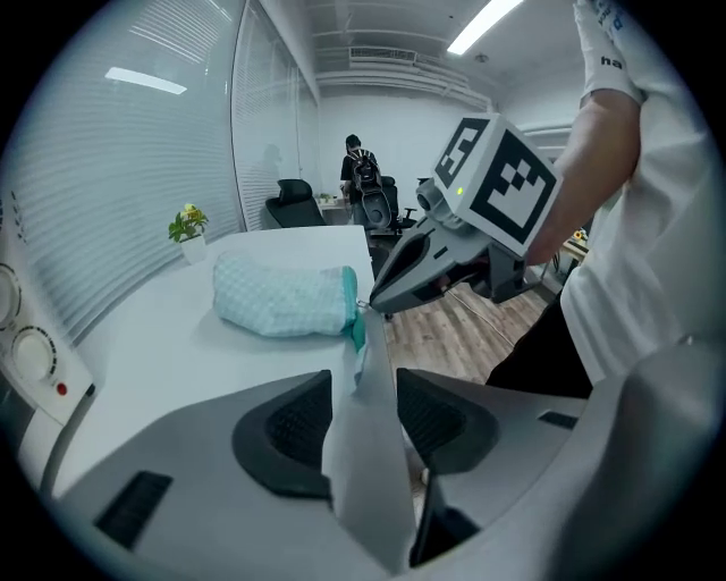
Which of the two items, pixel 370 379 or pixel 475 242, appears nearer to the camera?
pixel 475 242

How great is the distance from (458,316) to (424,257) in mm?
1464

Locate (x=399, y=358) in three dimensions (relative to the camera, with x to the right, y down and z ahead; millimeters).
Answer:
(227, 438, 1036)

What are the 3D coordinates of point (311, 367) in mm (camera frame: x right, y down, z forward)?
(-46, 68, 139)

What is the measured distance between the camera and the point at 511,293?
0.444 ft

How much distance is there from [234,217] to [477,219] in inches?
36.82

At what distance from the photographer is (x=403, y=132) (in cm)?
218.5

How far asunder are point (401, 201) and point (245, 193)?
2612 mm

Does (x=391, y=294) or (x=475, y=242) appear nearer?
(x=475, y=242)

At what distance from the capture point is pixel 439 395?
0.06 metres

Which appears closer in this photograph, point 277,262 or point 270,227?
point 277,262

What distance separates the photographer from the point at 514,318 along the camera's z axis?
1.29m

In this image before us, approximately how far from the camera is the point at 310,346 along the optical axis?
0.16 m

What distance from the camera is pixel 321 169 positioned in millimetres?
2351

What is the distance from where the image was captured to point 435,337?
1.17m

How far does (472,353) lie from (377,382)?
1219 mm

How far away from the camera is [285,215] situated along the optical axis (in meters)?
0.99

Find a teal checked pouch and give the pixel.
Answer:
(284, 296)

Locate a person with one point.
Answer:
[360, 171]
